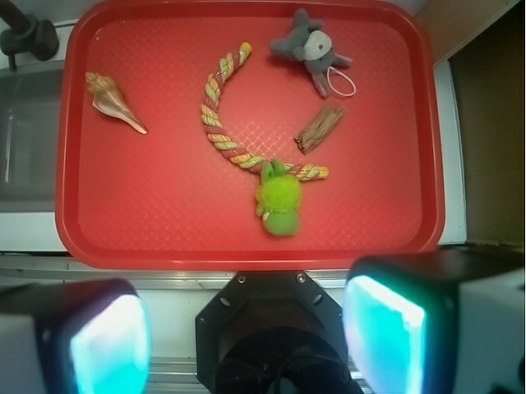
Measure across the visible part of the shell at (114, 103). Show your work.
Physical span ~ 2.6 cm
Opposite edges: (102, 112), (123, 98)
Apparent span = sqrt((123 - 102)**2 + (112 - 98)**2) = 25 px
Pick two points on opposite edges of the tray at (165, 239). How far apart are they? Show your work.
Physical span ~ 40.3 cm
Opposite edges: (60, 135), (438, 135)
Apparent span = 438 - 60 = 378 px
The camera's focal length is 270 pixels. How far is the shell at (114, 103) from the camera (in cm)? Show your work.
Distance from the camera = focal length * physical span / apparent span = 270 * 2.6 / 25 = 28.1 cm
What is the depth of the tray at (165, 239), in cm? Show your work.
Distance from the camera = focal length * physical span / apparent span = 270 * 40.3 / 378 = 28.8 cm
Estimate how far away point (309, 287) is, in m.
0.264
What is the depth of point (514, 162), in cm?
23.4
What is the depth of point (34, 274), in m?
0.279
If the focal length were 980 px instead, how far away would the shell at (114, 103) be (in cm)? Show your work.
Distance from the camera = focal length * physical span / apparent span = 980 * 2.6 / 25 = 101.9 cm
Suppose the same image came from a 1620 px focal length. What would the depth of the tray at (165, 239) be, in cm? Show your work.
Distance from the camera = focal length * physical span / apparent span = 1620 * 40.3 / 378 = 172.7 cm
